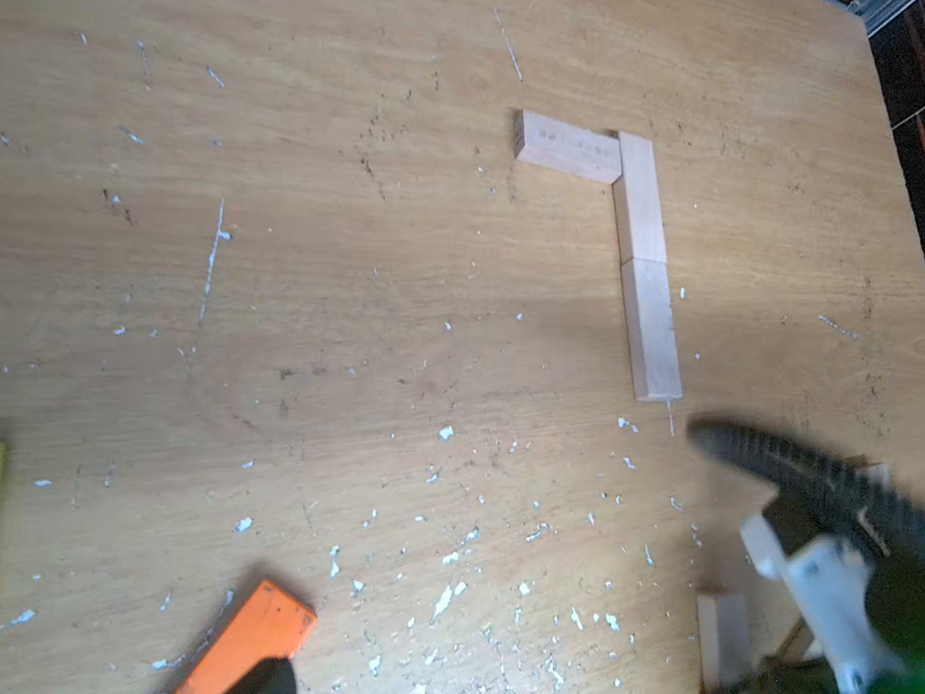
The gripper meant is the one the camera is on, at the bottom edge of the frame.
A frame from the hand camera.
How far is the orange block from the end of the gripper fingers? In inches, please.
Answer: 6.1 inches
